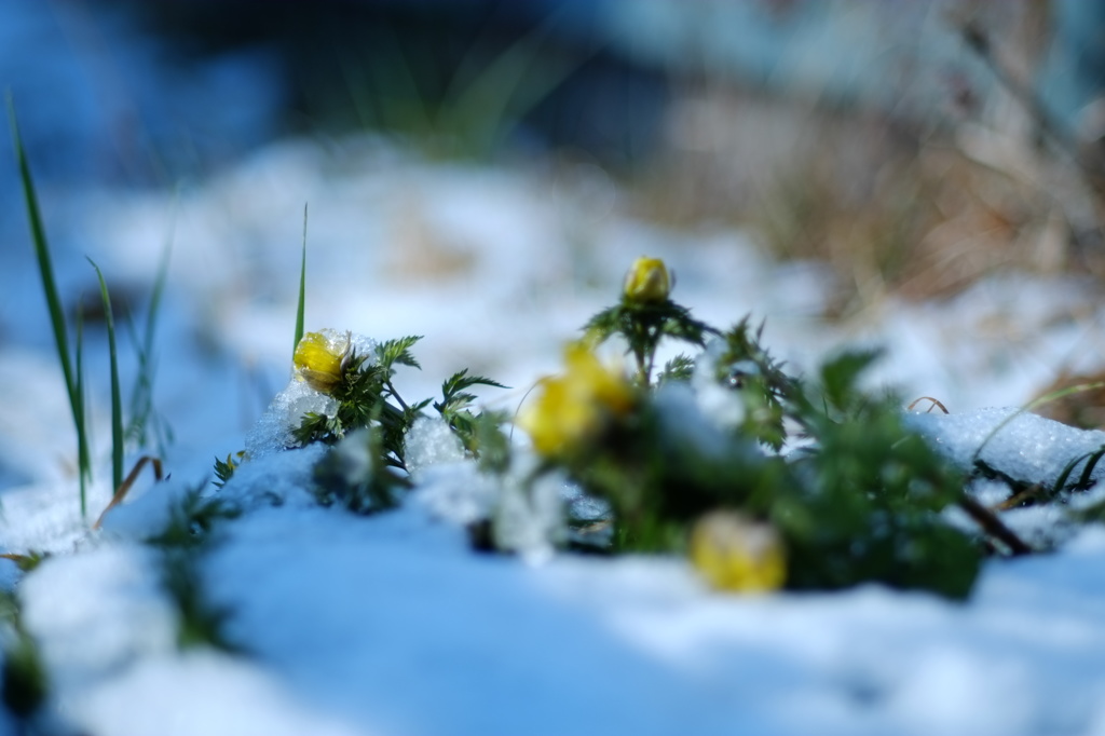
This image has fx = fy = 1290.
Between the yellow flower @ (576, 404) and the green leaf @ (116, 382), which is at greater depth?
green leaf
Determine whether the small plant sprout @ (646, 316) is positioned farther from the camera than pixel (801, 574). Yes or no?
yes
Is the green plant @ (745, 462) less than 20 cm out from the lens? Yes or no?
no
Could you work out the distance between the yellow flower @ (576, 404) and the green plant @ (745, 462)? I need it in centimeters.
4.8
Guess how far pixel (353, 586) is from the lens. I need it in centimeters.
35.4
